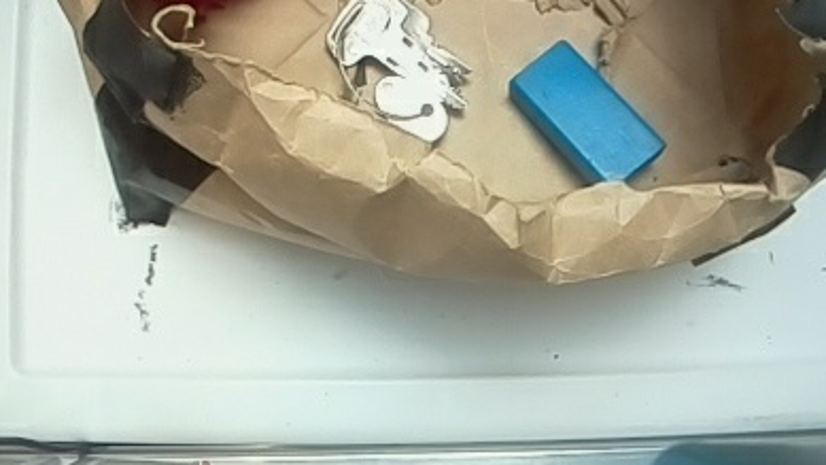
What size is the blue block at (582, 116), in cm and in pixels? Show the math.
Actual size ≈ 6.0 cm
Opposite edges: (534, 64), (636, 173)
Size in the image = sqrt((636 - 534)^2 + (173 - 64)^2) = 149 px
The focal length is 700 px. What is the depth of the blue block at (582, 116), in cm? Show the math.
Depth = focal length * actual size / size in the image = 700 * 6.0 / 149 = 28.2 cm
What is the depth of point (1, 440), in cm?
29.8
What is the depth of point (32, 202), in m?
0.30
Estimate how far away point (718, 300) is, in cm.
28.6
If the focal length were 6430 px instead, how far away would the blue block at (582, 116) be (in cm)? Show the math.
Depth = focal length * actual size / size in the image = 6430 * 6.0 / 149 = 258.9 cm
